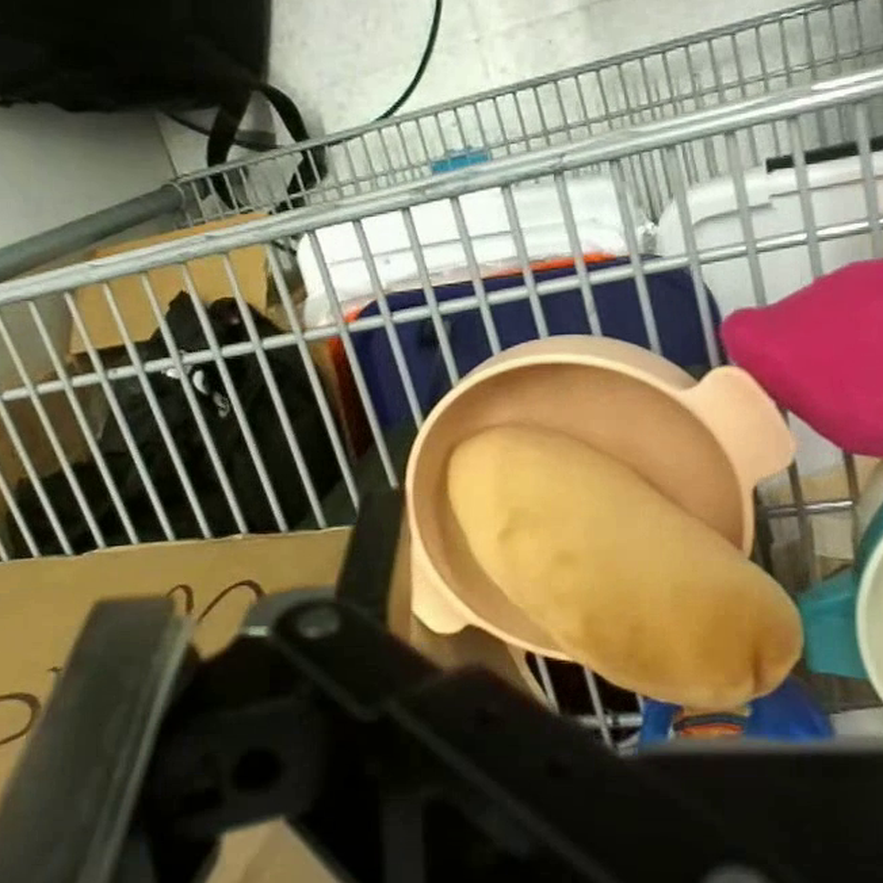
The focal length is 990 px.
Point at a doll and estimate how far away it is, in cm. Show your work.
Pixel: (618, 564)
Endpoints: (450, 467), (768, 695)
Span in the image = sqrt((768 - 450)^2 + (695 - 467)^2) = 391 px
Physical span ≈ 13.2 cm
Distance = focal length * physical span / span in the image = 990 * 13.2 / 391 = 33.4 cm
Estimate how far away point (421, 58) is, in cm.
106.0
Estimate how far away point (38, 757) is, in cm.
9.1
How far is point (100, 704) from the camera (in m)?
0.10
